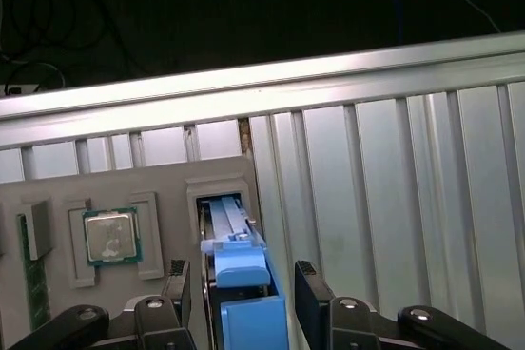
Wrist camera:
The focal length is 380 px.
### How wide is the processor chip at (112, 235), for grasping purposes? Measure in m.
~0.035 m

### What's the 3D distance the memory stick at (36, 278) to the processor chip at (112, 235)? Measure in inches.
~2.3 in

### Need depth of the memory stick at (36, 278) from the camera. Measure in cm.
~25.0 cm

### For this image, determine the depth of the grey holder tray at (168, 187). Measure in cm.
~26.4 cm

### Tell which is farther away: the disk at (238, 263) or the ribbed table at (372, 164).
the ribbed table

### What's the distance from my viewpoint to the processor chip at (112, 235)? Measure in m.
~0.253 m

